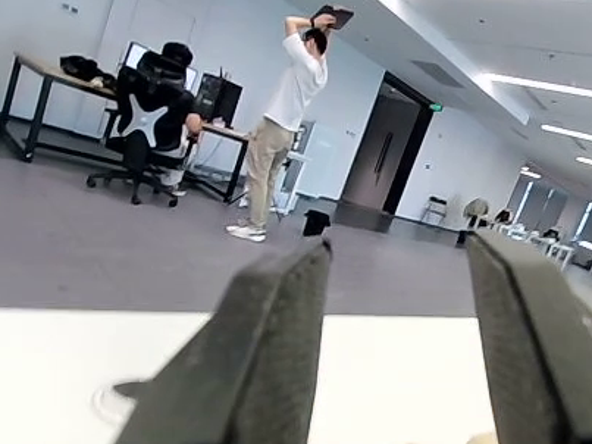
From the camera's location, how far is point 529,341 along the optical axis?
56 mm

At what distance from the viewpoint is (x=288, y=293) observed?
72mm

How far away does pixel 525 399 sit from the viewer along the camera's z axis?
5.8 centimetres

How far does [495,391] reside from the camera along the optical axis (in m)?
0.071

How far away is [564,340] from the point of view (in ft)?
0.177
